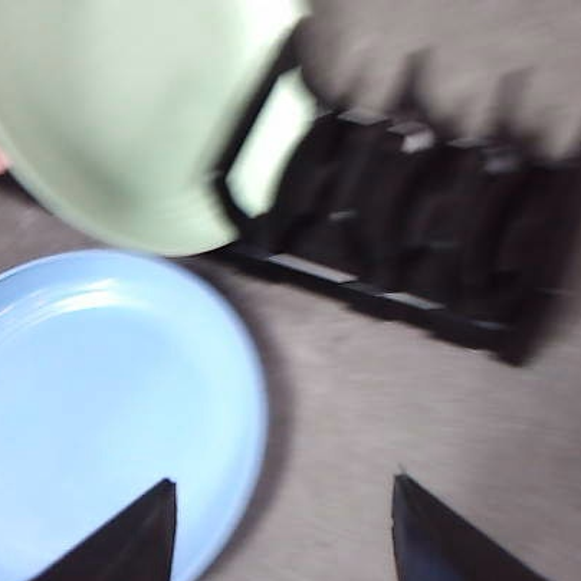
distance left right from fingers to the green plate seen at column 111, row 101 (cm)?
8.6 cm to the left
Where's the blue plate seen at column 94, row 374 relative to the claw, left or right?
left
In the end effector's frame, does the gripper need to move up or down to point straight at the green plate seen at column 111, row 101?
up
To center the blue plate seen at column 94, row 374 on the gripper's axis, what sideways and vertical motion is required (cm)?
10.2 cm to the left and 7.1 cm down
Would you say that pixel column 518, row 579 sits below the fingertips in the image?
yes
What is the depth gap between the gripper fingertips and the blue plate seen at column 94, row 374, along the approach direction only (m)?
~0.219 m
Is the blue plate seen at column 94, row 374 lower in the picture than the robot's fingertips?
no
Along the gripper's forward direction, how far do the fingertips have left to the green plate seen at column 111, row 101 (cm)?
~24.7 cm
